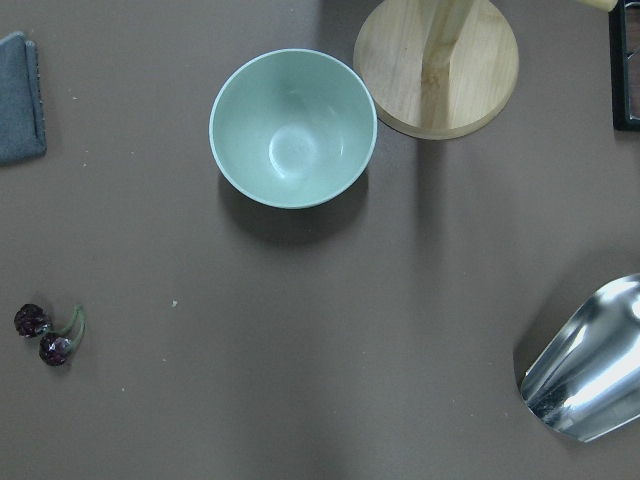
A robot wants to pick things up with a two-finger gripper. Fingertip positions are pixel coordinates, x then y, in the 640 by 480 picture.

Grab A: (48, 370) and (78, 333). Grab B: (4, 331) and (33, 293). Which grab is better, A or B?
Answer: A

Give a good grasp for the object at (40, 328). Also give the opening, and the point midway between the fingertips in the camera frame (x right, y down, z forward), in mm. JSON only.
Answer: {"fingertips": [[37, 286], [61, 384]], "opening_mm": 88, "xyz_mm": [-236, 83, 400]}

